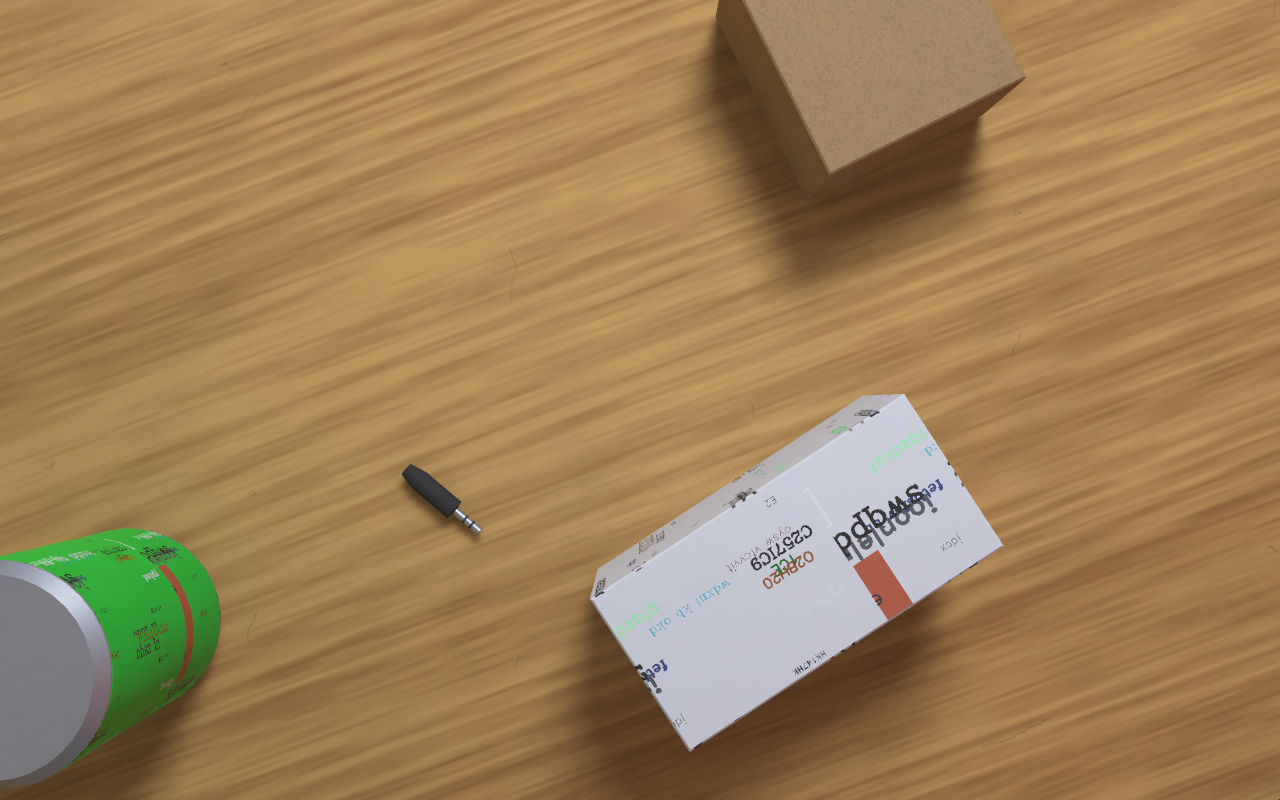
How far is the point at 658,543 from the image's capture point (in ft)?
1.468

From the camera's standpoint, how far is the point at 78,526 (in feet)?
1.626

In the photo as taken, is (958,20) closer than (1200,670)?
Yes

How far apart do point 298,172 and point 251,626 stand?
0.614ft

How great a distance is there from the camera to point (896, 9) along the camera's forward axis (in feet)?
1.438

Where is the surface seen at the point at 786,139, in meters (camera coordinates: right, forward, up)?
(0.058, 0.478, 0.103)

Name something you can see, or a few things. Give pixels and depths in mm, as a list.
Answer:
- box (791,564): 416 mm

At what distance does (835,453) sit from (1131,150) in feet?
0.649

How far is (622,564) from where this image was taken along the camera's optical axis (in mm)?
455

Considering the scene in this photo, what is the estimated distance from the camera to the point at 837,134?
438mm

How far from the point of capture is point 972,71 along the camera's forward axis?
0.438m

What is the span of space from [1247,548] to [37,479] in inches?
19.56

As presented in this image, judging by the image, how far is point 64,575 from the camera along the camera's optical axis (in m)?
0.394

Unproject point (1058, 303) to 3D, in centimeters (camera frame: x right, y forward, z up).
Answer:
(17.2, 49.6, 4.0)

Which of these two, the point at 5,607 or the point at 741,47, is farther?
the point at 741,47

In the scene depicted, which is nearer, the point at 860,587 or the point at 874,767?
the point at 860,587

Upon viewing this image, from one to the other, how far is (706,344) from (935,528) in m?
0.128

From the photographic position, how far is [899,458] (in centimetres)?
41.7
